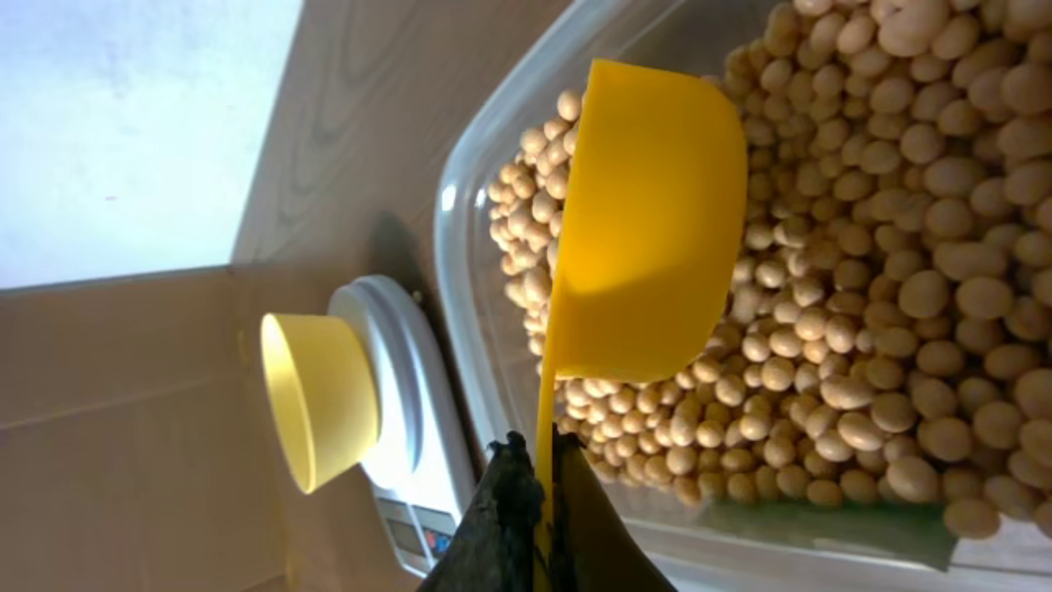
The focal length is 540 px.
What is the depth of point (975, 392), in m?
0.081
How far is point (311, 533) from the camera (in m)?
0.788
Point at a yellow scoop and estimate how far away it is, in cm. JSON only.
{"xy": [655, 198], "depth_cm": 9.2}
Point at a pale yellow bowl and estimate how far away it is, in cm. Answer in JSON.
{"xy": [316, 360], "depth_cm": 31.3}
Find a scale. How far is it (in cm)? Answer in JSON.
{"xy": [415, 462], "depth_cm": 33.3}
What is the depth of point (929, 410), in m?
0.086
